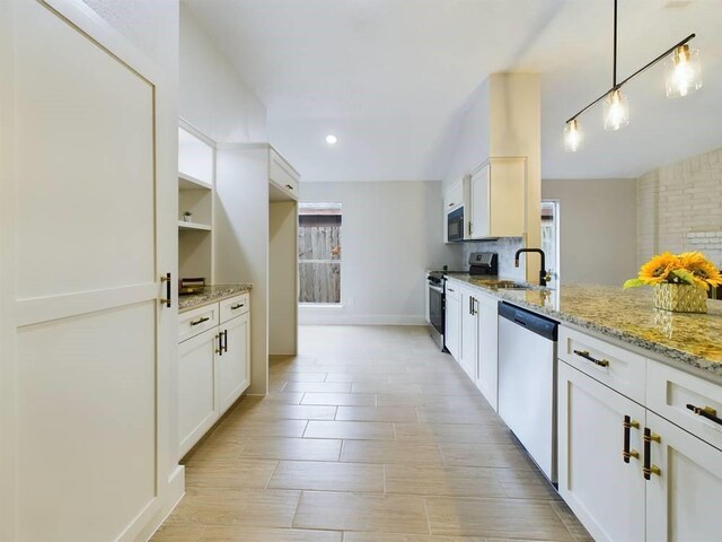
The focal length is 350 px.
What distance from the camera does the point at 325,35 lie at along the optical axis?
104 inches

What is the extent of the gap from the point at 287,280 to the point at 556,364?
2927mm

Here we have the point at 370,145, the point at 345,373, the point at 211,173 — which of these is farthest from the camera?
the point at 370,145

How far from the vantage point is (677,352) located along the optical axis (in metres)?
0.86

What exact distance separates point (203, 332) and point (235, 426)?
2.43 feet

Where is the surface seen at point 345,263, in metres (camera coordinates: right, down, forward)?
(-0.26, -0.12, 5.93)

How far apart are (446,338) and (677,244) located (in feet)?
12.9

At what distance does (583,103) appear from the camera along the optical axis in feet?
12.3

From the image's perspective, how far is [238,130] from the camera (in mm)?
3170

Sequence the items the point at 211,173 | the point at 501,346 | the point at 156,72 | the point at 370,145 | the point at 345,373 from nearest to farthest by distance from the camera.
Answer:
the point at 156,72
the point at 501,346
the point at 211,173
the point at 345,373
the point at 370,145

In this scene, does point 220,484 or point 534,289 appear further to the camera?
point 534,289

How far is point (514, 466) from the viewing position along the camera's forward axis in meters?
1.88

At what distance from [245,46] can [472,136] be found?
2.43m

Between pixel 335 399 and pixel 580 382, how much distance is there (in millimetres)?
1862

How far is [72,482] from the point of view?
3.40 feet

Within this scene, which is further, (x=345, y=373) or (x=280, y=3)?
(x=345, y=373)

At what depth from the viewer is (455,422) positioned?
93.6 inches

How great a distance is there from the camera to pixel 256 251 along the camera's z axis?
280 centimetres

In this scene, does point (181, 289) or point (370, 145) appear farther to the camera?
point (370, 145)

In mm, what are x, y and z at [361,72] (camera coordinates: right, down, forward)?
(5, -1812, 3188)

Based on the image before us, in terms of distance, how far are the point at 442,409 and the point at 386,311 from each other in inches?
131

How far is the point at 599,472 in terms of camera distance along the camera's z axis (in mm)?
1225

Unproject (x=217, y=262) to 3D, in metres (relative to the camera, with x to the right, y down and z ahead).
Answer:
(-1.16, -0.07, 2.81)
